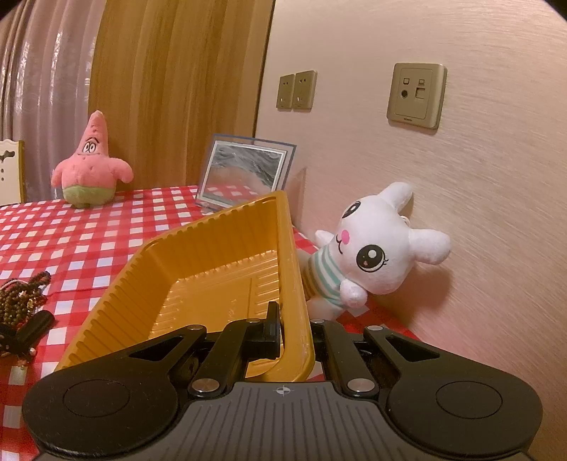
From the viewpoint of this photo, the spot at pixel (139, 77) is 52.0 centimeters away.
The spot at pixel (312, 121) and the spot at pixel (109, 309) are 46.1 centimeters apart.
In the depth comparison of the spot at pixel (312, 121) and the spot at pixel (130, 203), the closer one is the spot at pixel (312, 121).
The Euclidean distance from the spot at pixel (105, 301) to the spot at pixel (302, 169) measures 43.6 centimeters.
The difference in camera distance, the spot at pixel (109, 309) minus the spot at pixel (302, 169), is -32.3 centimeters.
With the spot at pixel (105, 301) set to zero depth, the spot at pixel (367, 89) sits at 12.5 centimeters.
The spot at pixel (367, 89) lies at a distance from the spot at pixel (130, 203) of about 57.5 centimeters.
